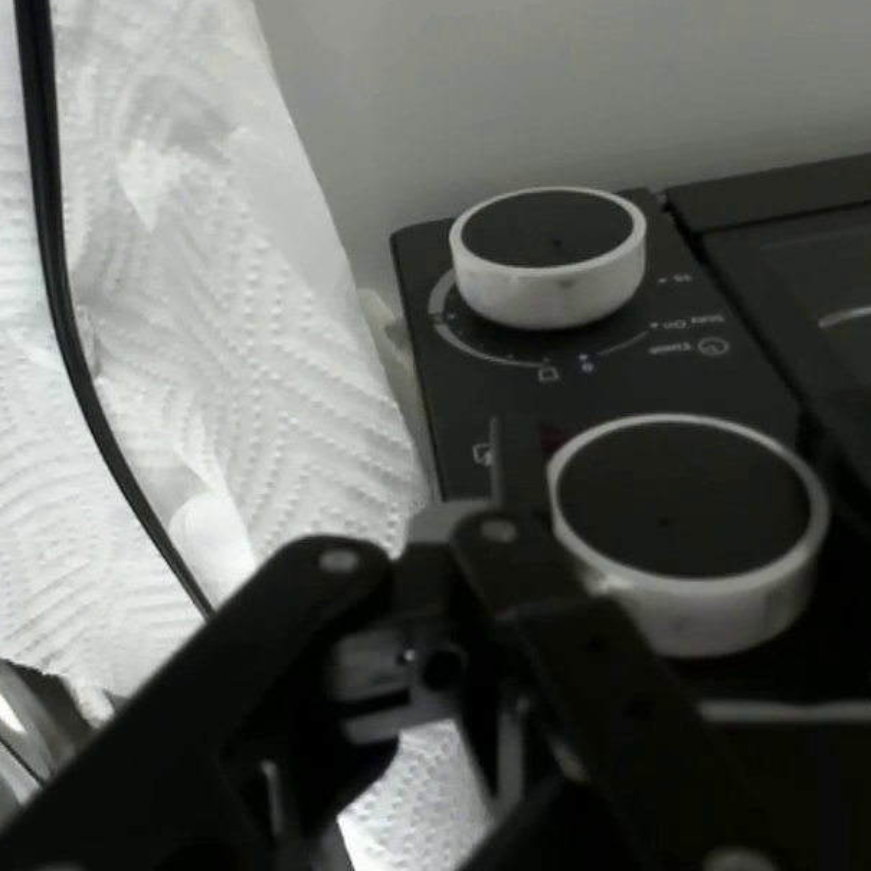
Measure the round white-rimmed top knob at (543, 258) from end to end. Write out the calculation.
Physical size ≈ 4.0 cm
Opposite edges: (452, 258), (644, 258)
Size in pixels = 644 - 452 = 192 px
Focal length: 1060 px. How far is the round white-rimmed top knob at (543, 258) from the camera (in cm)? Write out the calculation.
Distance from the camera = focal length × physical size / size in pixels = 1060 × 4.0 / 192 = 22.1 cm
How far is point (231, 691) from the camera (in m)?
0.097
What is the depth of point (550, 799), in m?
0.086
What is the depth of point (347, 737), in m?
0.118
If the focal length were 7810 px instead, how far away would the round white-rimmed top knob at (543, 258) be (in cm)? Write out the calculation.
Distance from the camera = focal length × physical size / size in pixels = 7810 × 4.0 / 192 = 162.7 cm
